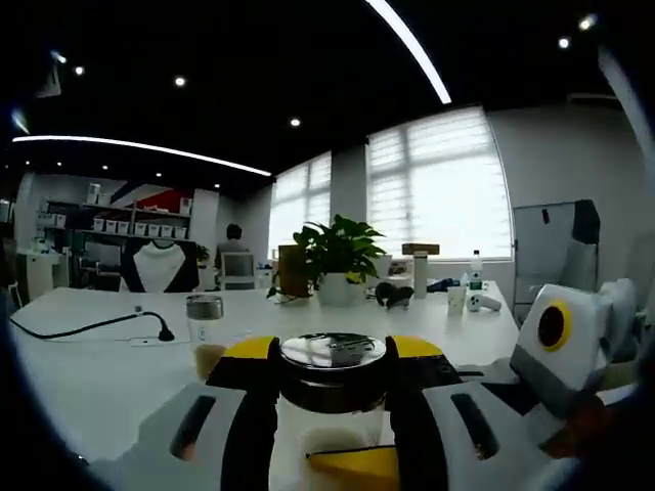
The z-distance from the camera to the surface at 500,199 is 1.63 metres.
Measured from the camera, the closer of the surface at 474,120 and the surface at 291,366 is the surface at 291,366.
For the surface at 210,316 versus the surface at 308,164, the deeper object is the surface at 308,164.
Judging by eye, the surface at 277,181 is 4.26 metres from the camera.
The actual distance between the surface at 308,164 and the surface at 474,120 is close to 2.77 metres.
The depth of the surface at 383,165 is 2.62 metres.
As the crow flies, the surface at 383,165 to the surface at 277,181 is 2.47 metres.
